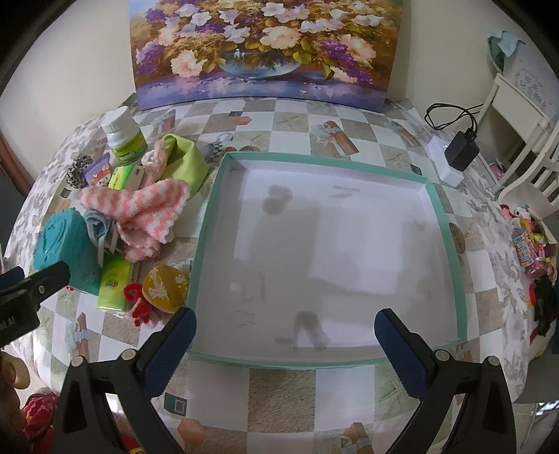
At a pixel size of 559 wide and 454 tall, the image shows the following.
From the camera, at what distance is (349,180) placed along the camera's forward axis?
0.912ft

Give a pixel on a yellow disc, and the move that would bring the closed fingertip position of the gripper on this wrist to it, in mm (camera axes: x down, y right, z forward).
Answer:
(164, 288), offset (4, -113, 48)

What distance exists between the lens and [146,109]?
379mm

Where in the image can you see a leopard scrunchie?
(79, 171)

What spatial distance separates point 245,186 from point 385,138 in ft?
0.939

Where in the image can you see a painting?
(262, 49)

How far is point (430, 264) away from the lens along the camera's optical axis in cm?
23.0

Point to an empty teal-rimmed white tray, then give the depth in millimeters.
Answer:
(210, 224), 223 millimeters

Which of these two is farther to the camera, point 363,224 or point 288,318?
point 363,224

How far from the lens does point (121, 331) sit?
7.02 inches

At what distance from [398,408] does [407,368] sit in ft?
0.552

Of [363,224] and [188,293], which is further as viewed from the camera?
[363,224]

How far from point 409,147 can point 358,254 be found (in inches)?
11.09

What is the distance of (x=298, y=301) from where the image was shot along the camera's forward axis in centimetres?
20.6

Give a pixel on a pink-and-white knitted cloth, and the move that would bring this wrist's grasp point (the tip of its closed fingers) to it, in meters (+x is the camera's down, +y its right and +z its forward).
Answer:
(140, 210), offset (-0.076, -0.159, 0.067)

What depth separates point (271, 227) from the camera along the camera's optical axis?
24.0cm

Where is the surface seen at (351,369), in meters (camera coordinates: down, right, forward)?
(0.122, 0.067, 0.179)

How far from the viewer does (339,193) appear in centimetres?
26.6

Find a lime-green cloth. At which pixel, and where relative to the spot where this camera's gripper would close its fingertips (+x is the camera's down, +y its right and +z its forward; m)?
[187,161], offset (-0.151, -0.131, 0.125)

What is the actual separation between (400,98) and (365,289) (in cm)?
55.1

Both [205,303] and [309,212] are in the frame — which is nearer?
[205,303]

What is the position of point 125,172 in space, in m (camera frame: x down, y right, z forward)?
(-0.097, -0.210, 0.215)

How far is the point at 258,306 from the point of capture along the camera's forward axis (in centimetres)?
20.2
